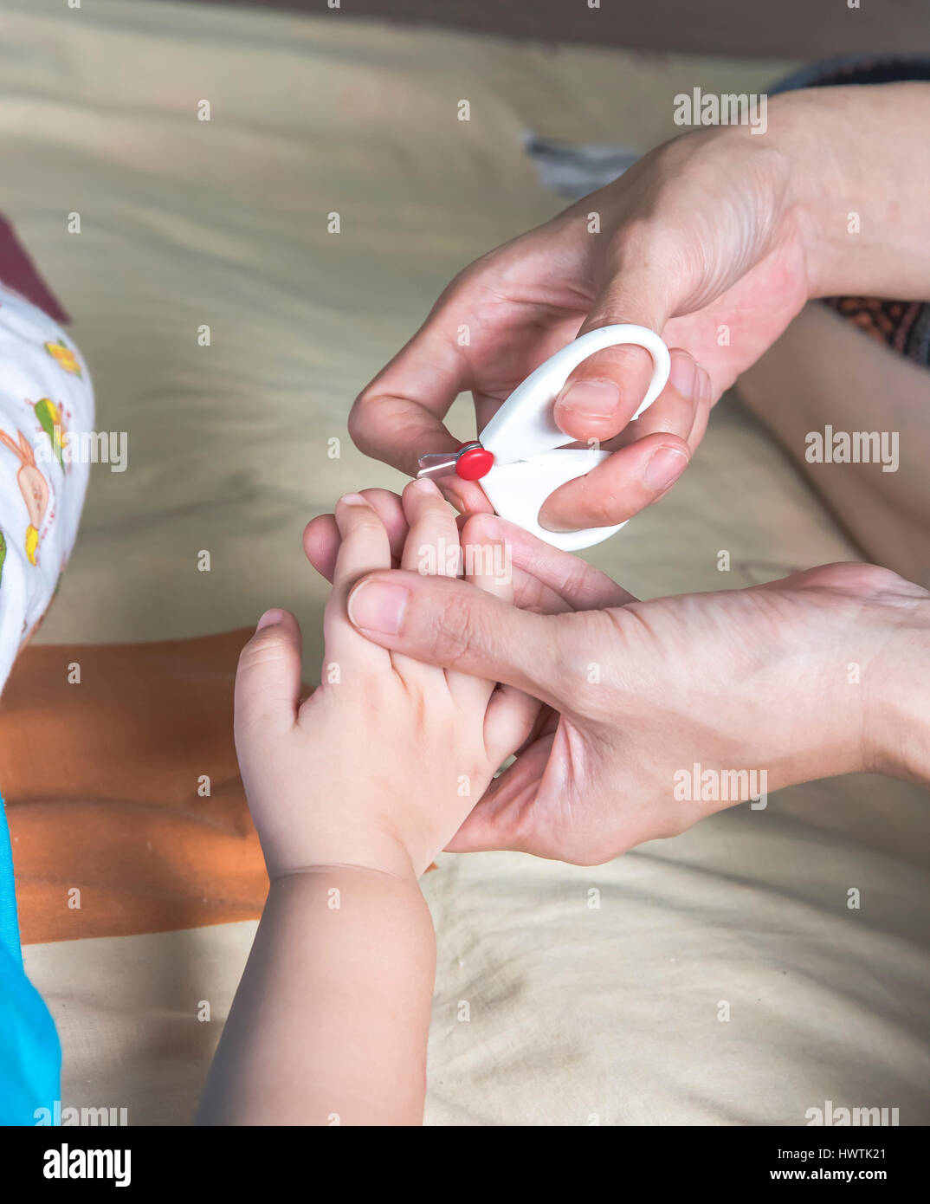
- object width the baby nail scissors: 62 mm
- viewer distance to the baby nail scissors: 444 mm
